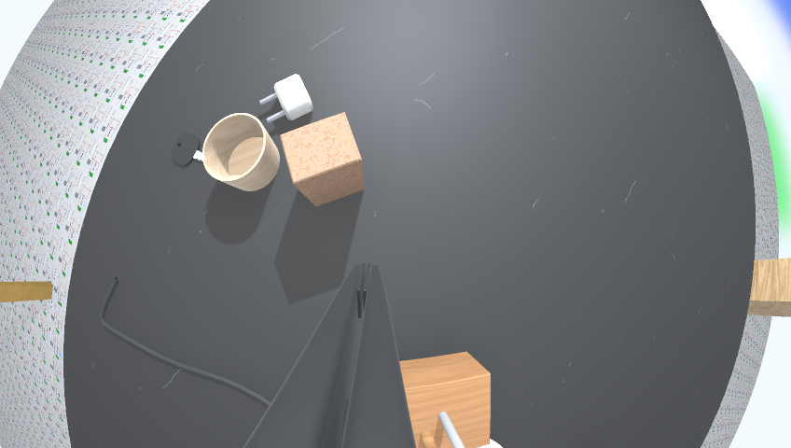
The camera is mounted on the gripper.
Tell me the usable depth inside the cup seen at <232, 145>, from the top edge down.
About 3.6 centimetres

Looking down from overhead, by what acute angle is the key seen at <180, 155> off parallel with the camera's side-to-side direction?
About 26 deg

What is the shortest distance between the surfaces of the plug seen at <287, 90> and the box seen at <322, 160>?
About 4.1 centimetres

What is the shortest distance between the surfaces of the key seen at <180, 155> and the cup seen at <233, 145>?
About 1.4 centimetres

